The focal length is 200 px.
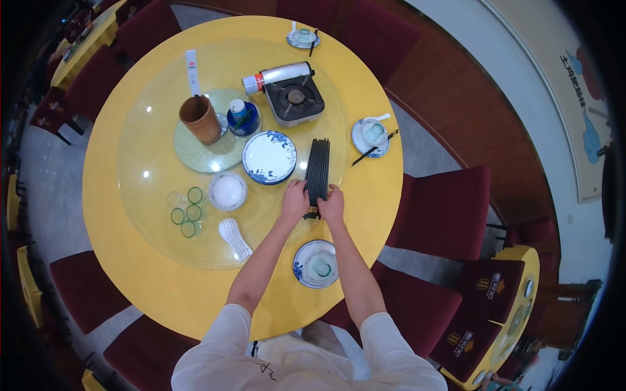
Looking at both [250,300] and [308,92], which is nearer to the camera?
[250,300]

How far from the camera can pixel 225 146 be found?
62.8 centimetres

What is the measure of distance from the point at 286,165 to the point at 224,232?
275 millimetres

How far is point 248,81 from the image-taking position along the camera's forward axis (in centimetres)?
57.0

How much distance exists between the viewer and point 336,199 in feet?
1.862

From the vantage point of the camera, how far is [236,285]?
0.382 metres

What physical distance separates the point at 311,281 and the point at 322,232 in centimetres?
16.4

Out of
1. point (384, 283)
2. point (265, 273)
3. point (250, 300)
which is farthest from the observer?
point (384, 283)

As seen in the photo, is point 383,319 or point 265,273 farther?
point 265,273

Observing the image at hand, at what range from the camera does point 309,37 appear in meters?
0.743

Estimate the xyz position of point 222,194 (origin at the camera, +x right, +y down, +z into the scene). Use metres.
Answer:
(-0.250, 0.004, 0.531)

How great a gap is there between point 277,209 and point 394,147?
0.504m

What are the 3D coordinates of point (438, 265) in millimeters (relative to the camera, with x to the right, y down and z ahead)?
(1207, 688, 1546)

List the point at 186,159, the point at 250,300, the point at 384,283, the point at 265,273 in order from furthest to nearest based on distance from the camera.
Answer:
the point at 384,283 > the point at 186,159 > the point at 265,273 > the point at 250,300

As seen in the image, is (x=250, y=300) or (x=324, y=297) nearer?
(x=250, y=300)

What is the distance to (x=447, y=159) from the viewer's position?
170.2 centimetres

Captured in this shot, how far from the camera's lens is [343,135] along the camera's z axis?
70.0 centimetres

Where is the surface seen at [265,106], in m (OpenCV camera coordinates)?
(-0.166, -0.315, 0.666)

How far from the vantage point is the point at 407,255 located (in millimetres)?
1503

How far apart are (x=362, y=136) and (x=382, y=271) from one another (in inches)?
27.60

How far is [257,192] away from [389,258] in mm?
1269

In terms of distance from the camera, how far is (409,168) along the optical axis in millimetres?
1547

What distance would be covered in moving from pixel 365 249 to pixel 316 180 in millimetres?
289
